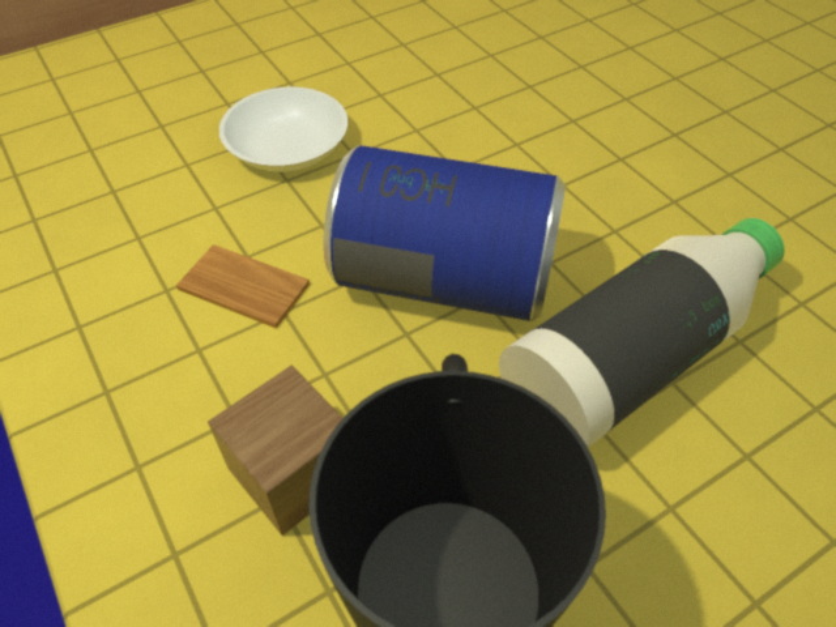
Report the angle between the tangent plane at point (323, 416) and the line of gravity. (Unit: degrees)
About 90 degrees
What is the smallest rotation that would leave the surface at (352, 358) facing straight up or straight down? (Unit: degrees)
About 0 degrees
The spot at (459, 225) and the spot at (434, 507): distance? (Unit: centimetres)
About 13 cm
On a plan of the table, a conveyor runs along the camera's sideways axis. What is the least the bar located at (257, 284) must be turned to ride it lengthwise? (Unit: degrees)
About 25 degrees
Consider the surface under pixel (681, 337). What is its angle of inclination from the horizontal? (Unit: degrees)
About 50 degrees
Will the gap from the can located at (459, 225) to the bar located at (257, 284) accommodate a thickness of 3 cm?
No
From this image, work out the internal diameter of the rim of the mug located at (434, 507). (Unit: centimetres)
About 9 cm
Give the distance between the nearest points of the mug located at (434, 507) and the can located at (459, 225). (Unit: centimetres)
About 6 cm
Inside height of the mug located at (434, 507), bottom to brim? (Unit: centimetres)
About 9 cm
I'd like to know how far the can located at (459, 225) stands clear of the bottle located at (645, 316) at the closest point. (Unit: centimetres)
About 1 cm
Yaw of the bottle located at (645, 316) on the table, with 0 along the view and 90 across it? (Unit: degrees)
About 52 degrees
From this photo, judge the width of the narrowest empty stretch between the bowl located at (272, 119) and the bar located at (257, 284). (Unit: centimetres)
About 6 cm
